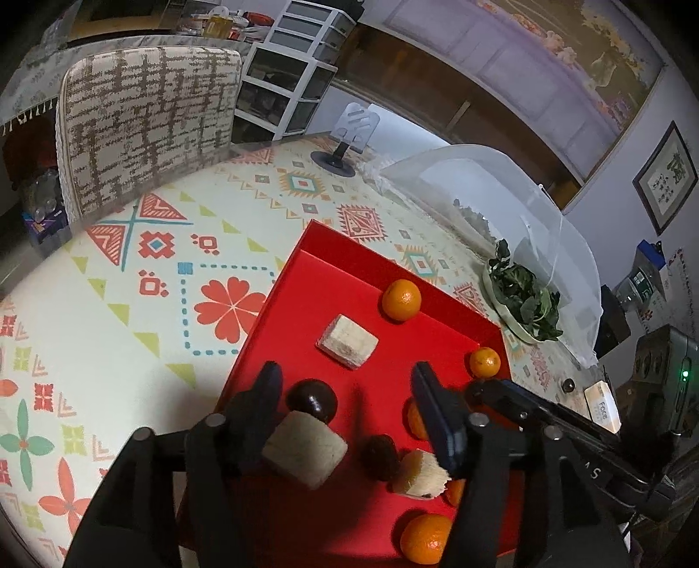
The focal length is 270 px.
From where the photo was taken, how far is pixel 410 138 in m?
0.793

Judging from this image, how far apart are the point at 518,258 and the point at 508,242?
59mm

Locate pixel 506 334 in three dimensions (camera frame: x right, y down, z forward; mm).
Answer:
(239, 58, 351)

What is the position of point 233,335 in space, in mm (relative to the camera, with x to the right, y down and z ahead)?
(-75, 26, 163)

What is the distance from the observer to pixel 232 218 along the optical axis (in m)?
0.227

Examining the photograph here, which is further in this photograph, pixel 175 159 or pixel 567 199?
pixel 567 199

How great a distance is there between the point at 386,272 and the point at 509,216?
0.450m

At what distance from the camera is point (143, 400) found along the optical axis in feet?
0.357

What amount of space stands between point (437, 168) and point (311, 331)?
1.331 ft

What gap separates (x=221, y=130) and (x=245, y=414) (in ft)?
2.021

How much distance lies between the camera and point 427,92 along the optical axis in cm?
113.3

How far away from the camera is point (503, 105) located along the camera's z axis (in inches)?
39.49

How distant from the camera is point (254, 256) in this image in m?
0.213

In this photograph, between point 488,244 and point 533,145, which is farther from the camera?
point 533,145

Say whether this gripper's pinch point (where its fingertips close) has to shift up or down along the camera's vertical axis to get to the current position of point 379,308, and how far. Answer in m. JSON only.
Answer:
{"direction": "up", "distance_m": 0.024}

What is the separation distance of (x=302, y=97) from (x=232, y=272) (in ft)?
4.163

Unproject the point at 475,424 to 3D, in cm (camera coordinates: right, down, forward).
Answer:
(3.9, 3.9, 6.9)

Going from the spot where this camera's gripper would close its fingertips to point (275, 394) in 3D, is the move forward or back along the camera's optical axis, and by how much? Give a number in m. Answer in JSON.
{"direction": "back", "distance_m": 0.037}

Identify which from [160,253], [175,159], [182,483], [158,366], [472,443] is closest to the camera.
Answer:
[472,443]

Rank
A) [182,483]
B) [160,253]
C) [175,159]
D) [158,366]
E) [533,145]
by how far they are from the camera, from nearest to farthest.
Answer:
[182,483], [158,366], [160,253], [175,159], [533,145]

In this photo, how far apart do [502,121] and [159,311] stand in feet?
5.429

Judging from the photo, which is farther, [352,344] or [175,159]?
[175,159]

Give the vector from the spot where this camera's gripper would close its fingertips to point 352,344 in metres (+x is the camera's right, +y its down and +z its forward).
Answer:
(0.003, -0.004, 0.040)

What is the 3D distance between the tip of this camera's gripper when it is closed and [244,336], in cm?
7.8

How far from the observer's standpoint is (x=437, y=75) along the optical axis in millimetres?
1047

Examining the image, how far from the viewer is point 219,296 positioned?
175 millimetres

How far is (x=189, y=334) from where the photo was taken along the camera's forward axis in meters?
0.147
